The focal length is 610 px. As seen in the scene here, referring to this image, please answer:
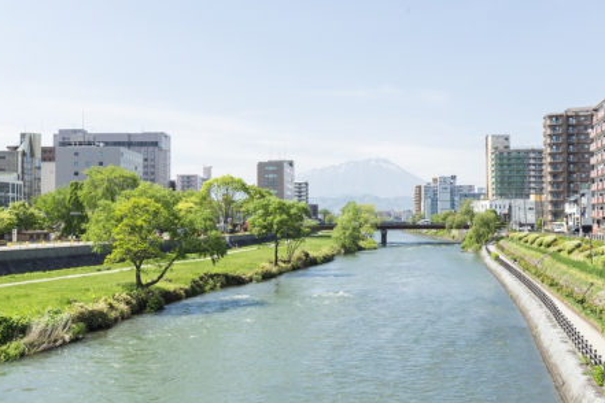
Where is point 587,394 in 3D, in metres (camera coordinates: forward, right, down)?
(24.52, 11.30, 7.62)

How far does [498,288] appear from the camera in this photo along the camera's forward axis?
72.5 m

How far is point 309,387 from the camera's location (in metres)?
31.3

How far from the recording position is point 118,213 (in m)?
56.4

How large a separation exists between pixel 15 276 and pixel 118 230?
16.5 m

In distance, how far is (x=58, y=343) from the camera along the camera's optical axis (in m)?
40.4

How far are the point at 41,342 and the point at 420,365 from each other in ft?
77.2

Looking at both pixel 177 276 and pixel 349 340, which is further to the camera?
pixel 177 276

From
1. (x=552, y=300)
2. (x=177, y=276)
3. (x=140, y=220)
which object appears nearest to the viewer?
(x=552, y=300)

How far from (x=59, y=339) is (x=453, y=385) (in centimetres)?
2523

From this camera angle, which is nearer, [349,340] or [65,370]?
[65,370]

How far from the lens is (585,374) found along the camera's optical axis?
87.7ft

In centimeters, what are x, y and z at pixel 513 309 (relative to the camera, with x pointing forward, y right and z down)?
(5620, 1928, 980)

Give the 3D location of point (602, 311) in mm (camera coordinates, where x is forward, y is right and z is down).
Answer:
(39757, 19432, 7124)

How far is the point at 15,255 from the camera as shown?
68.5 meters

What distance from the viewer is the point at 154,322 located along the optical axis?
4881cm

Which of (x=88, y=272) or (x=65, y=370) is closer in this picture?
(x=65, y=370)

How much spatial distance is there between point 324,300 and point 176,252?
15.2 metres

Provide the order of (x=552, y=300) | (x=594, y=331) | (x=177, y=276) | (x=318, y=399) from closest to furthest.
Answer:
(x=318, y=399) → (x=594, y=331) → (x=552, y=300) → (x=177, y=276)

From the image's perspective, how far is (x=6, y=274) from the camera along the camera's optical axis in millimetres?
64866

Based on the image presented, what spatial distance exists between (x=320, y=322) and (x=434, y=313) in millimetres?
10833

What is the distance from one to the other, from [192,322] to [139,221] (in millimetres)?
11927

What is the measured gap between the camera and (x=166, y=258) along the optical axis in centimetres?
5983
